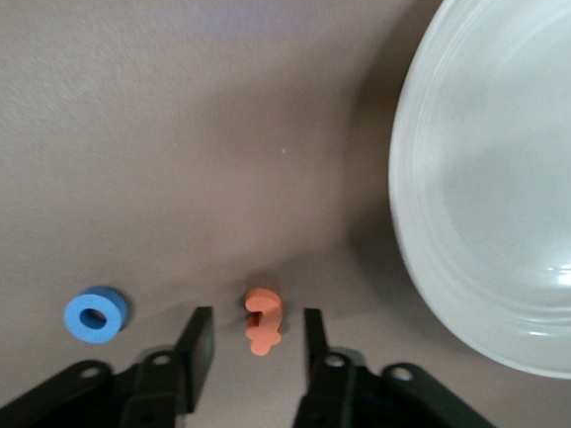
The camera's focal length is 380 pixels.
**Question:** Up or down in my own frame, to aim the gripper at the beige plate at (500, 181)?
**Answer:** up

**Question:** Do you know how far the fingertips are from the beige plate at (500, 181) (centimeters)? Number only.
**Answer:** 12.2

